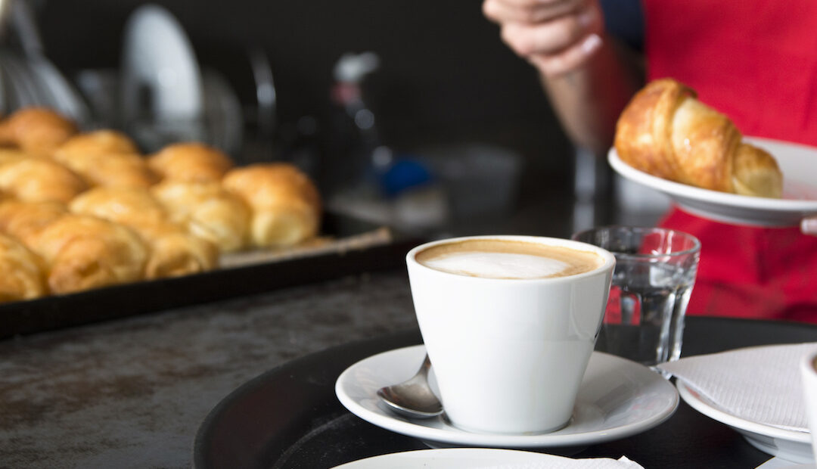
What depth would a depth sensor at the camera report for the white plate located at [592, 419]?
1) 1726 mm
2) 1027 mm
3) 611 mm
3
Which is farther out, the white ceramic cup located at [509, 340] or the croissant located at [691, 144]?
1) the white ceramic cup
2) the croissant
2
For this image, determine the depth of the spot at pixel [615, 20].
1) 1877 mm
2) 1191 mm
2
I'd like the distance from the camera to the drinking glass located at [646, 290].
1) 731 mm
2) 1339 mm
1
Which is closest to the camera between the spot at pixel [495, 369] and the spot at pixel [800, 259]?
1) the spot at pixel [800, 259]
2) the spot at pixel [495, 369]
2
